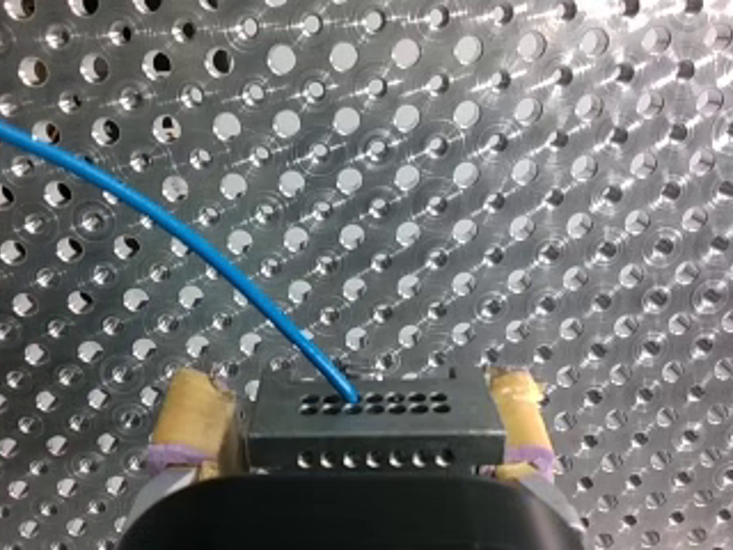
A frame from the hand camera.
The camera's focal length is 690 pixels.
z offset pixel (525, 335) from the black connector at (365, 431) = 17cm.
pixel (53, 24) z distance from camera = 22cm.
pixel (79, 182) depth (from camera) = 24cm.
depth of pixel (342, 480) = 8cm.
pixel (58, 301) distance from lens = 25cm.
estimated depth of pixel (390, 271) = 26cm.
pixel (456, 189) distance from lens = 25cm.
